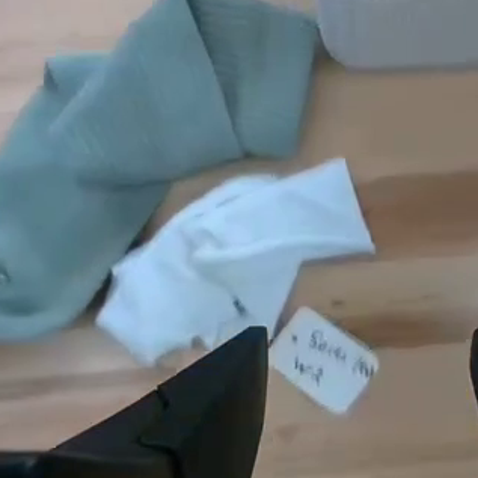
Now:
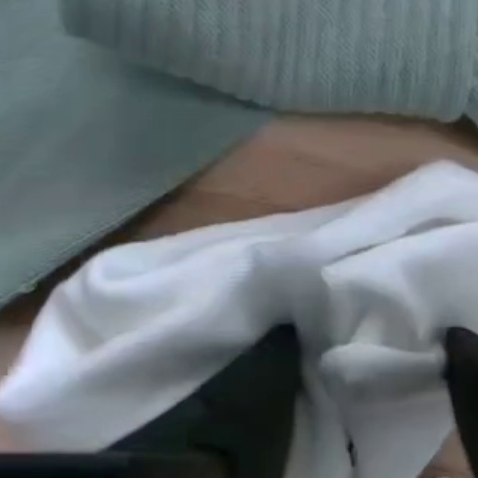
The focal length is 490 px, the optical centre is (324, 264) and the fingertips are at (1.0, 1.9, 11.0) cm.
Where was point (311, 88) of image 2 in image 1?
[177, 168]
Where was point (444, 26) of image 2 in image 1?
[213, 125]
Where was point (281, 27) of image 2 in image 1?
[153, 153]
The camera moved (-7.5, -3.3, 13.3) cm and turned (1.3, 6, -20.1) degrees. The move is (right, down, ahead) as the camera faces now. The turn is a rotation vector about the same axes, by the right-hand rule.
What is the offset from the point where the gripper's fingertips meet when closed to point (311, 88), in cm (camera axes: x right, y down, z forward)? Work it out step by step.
Match in image 1: (177, 168)
Lens distortion: small
With the camera's turn undone = (177, 168) rotated by (-1.3, -6, 20.1) degrees = (163, 121)
Disparity in x = 163 - 311 = -148 px
Pixels from centre = 163 - 324 = -161 px
Depth = (focal length * move right - pixels from centre * move ahead) / disparity = (490 * (-7.5) - (-161) * 13.3) / (-148) = (-3675 - (-2141.3)) / (-148) = -1533.7 / (-148) = 10.4 cm
Right of the camera = (x - centre x) * depth / focal length = (311 - 324) * 10.4 / 490 = -0.3 cm
Down from the camera = (y - centre y) * depth / focal length = (88 - 264) * 10.4 / 490 = -3.7 cm
From the fingertips = (right, down, depth) - fingertips = (-0.3, -3.7, 10.4) - (1.0, 1.9, 11.0) = (-1.3, -5.6, -0.6) cm
Between the fingers? no
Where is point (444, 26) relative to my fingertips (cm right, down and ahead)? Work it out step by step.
Match in image 1: (213, 125)
Lens distortion: small
With the camera's turn undone = (213, 125) rotated by (-1.3, -6, 20.1) degrees = (214, 94)
Disparity in x = 214 - 444 = -230 px
Pixels from centre = 214 - 324 = -110 px
Depth = (focal length * move right - pixels from centre * move ahead) / disparity = (490 * (-7.5) - (-110) * 13.3) / (-230) = (-3675 - (-1463)) / (-230) = -2212 / (-230) = 9.6 cm
Right of the camera = (x - centre x) * depth / focal length = (444 - 324) * 9.6 / 490 = 2.4 cm
Down from the camera = (y - centre y) * depth / focal length = (26 - 264) * 9.6 / 490 = -4.7 cm
From the fingertips = (right, down, depth) - fingertips = (2.4, -4.7, 9.6) - (1.0, 1.9, 11.0) = (1.4, -6.6, -1.4) cm
Between the fingers? no
